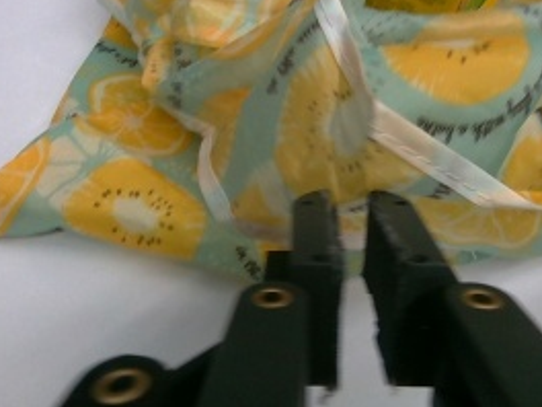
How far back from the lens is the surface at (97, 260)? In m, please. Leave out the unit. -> 0.170
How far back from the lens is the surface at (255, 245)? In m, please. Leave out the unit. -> 0.154
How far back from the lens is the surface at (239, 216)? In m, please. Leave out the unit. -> 0.149
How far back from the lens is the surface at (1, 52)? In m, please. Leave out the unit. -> 0.226
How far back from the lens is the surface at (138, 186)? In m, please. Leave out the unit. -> 0.165
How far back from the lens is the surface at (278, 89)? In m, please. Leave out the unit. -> 0.115
